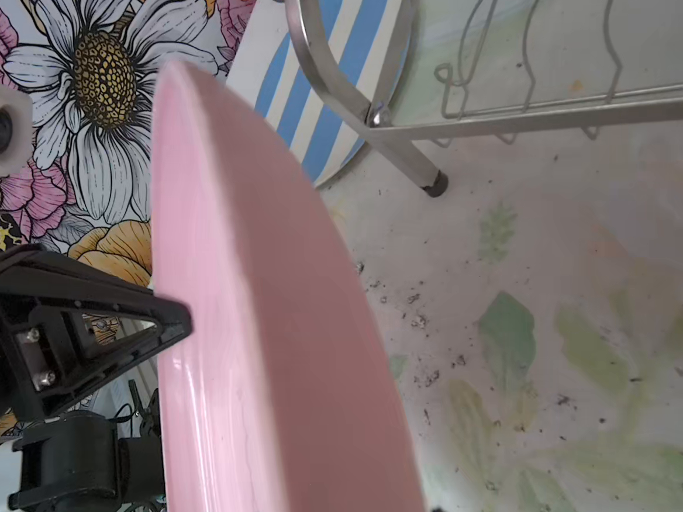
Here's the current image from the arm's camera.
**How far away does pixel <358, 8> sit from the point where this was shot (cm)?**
38.2 cm

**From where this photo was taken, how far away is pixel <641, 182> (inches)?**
8.3 in

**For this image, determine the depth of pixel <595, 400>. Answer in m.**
0.195 m

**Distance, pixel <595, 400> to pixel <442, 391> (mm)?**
76 mm

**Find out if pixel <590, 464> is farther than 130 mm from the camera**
yep

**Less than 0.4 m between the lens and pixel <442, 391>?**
yep

